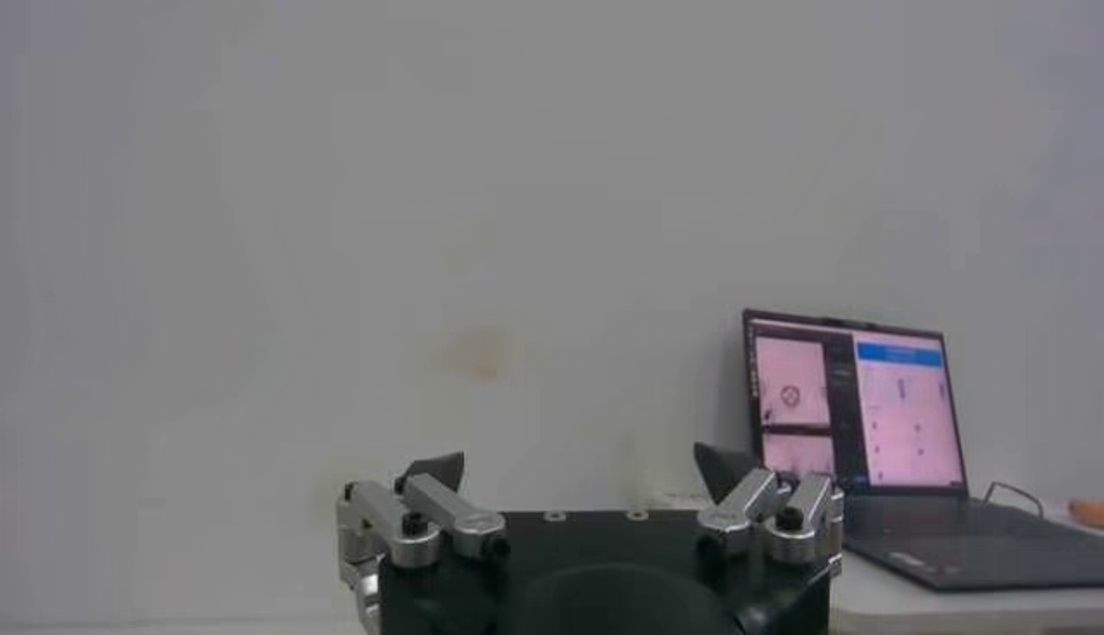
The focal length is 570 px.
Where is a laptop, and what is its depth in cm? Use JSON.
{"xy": [849, 380], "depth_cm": 81.5}
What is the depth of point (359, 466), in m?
0.685
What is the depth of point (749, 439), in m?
0.825
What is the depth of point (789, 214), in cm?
86.6
